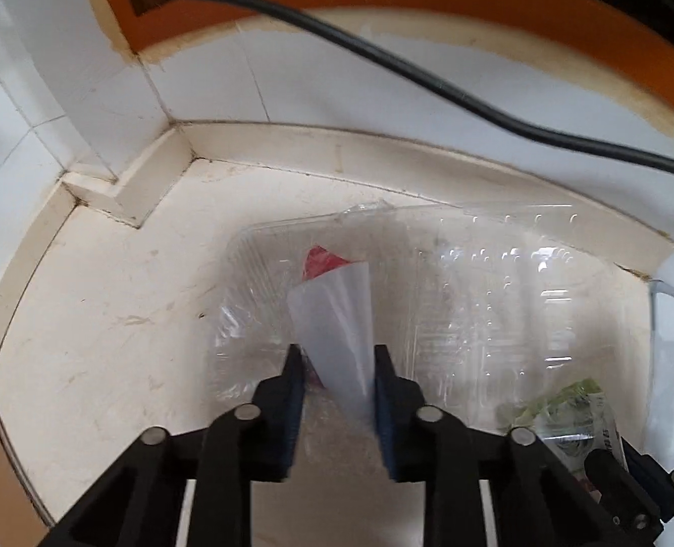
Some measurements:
The distance between the lens and pixel [298, 210] is twenty centimetres.
The distance between the lens and pixel [527, 424] is twelve centimetres.
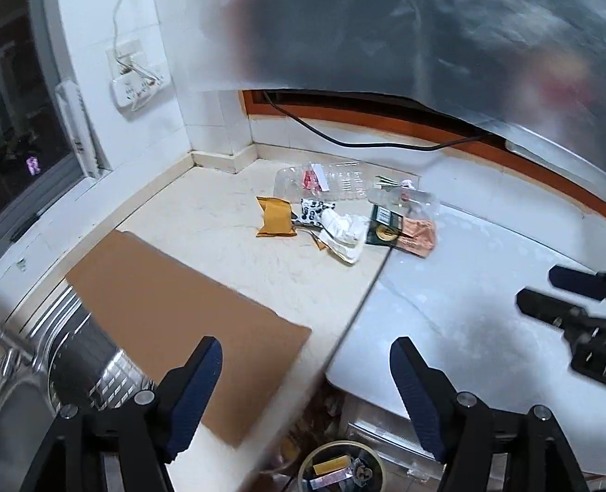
The distance between the lens and pixel [403, 346] is ten centimetres.
The distance between the lens and pixel [320, 375] is twenty-nine centimetres.
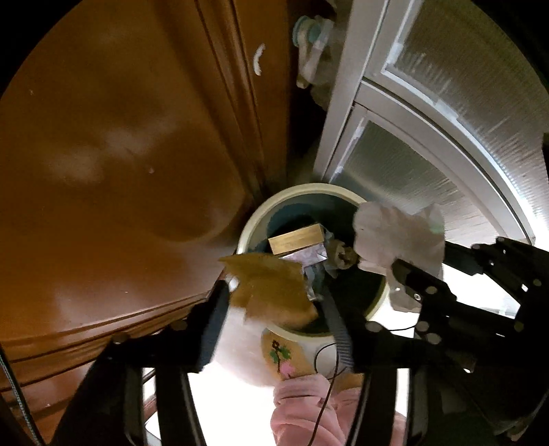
The distance between the lens and pixel [416, 110] is twelve centimetres.
The distance between the lens and pixel [185, 214] is seventeen centimetres.
